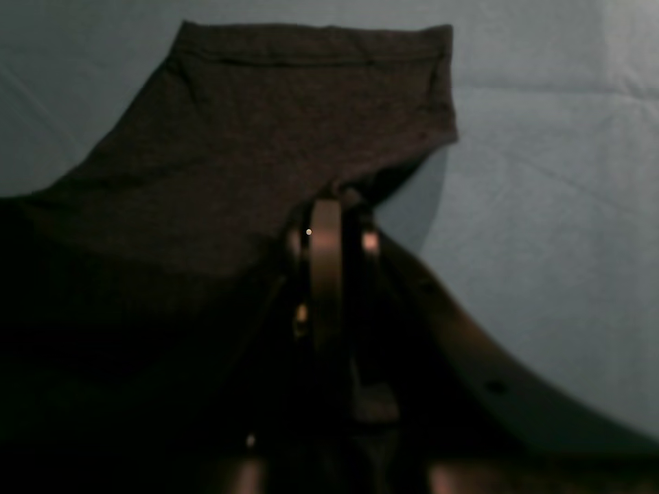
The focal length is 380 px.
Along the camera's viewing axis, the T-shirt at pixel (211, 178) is 19 cm out.
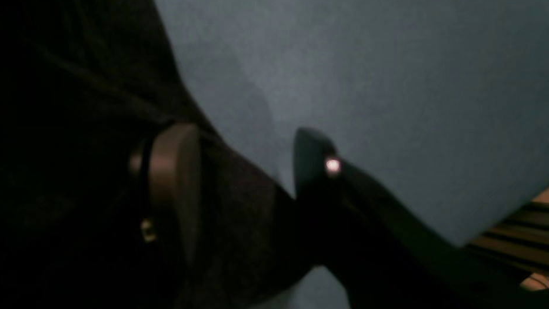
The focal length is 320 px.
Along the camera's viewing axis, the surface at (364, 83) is 15 cm out.
